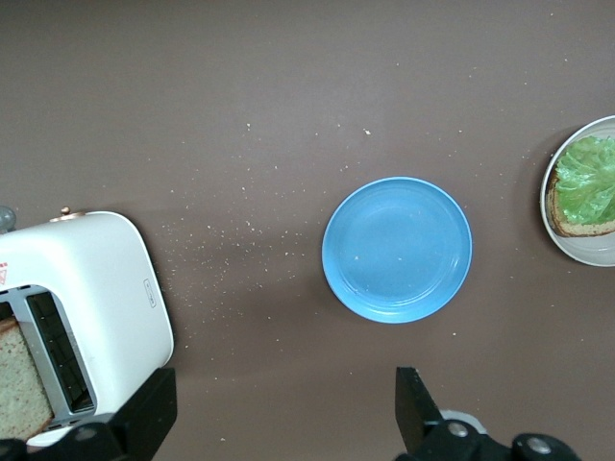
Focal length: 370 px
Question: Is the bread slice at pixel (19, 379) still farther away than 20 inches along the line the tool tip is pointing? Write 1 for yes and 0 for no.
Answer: 0

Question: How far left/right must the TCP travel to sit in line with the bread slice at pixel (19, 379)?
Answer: 10.5 inches left

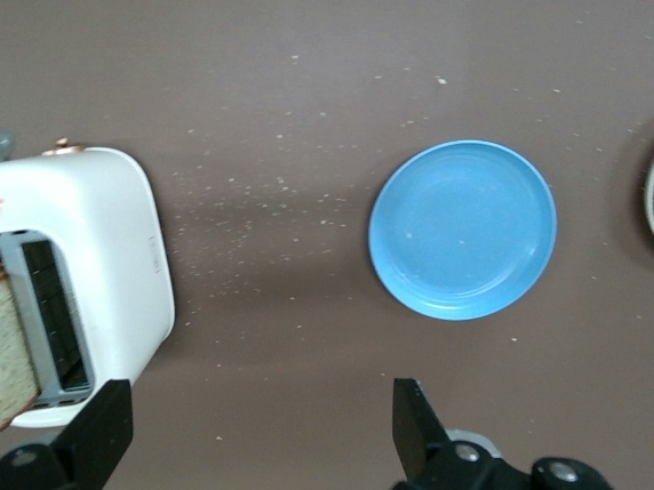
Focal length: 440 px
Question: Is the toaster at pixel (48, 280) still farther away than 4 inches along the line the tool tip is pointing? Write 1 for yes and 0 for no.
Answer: 1

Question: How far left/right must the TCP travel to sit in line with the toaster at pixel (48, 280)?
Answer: 7.5 inches left

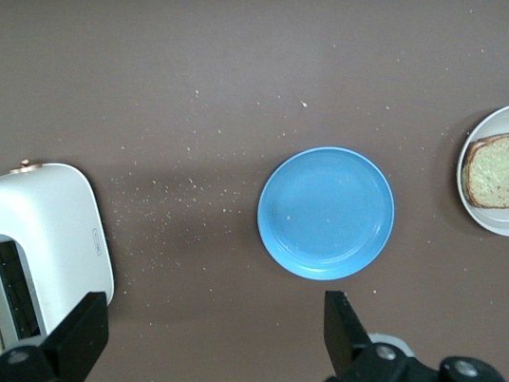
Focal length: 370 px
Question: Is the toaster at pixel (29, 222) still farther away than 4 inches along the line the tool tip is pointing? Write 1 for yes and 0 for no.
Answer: 1

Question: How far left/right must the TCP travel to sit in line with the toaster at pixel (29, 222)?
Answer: 8.3 inches left

